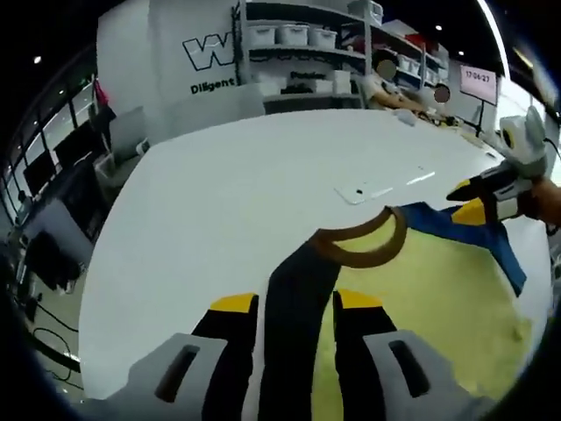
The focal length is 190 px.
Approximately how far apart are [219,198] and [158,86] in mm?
2176

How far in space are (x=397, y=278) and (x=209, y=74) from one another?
2.472m

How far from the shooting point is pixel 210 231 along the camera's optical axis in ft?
0.762

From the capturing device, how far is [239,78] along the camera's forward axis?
1827 millimetres

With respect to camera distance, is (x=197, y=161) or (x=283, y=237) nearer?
(x=283, y=237)

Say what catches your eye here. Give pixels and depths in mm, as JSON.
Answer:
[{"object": "counter", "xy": [228, 201], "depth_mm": 279}]

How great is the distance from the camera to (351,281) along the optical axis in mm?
167

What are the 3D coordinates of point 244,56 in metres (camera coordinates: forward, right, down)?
(1.220, -0.355, -1.379)

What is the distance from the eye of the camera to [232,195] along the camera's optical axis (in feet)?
0.952

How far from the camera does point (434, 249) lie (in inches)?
7.13

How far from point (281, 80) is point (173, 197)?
2106 millimetres

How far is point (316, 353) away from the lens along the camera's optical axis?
116 millimetres

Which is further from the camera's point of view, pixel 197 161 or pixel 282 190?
pixel 197 161

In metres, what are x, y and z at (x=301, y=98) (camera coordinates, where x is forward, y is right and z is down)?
(2.077, 0.224, -1.431)

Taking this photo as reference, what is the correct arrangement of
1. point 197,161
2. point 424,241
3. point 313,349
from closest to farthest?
point 313,349 < point 424,241 < point 197,161

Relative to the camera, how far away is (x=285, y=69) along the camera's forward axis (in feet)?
6.410

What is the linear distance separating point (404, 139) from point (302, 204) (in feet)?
1.629

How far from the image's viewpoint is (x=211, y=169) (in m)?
0.362
